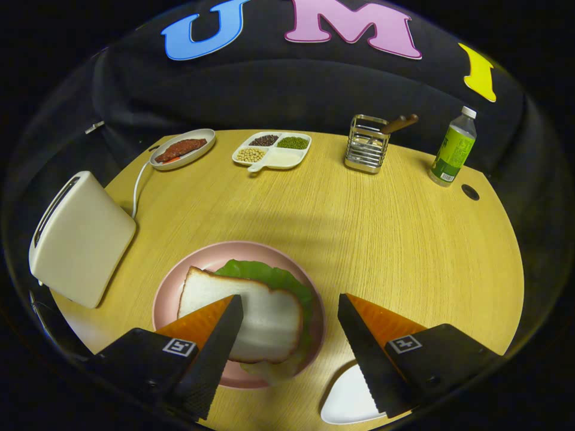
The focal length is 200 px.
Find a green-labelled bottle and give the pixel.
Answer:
(453, 149)

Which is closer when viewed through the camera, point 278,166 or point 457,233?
point 457,233

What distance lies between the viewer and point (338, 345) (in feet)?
0.54

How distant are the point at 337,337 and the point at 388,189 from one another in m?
0.28

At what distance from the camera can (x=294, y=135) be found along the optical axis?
0.45 metres

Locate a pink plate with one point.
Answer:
(203, 257)

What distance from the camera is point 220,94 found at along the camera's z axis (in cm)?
47.6

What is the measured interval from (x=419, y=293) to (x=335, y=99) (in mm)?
531

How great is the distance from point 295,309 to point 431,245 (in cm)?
22.2

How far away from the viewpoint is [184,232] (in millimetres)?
288

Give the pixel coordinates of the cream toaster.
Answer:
[80,239]

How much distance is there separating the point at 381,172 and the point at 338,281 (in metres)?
0.26

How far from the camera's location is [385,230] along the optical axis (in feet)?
0.85

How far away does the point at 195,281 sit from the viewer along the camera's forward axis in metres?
0.20

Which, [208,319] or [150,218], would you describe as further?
[150,218]

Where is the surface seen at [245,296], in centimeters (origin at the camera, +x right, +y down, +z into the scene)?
(-4.3, 9.4, 18.1)

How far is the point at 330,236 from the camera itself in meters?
0.26

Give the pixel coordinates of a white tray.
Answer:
(350,401)

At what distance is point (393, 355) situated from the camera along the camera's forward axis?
54 millimetres

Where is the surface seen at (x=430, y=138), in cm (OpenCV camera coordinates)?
(41.9, -26.9, 42.4)
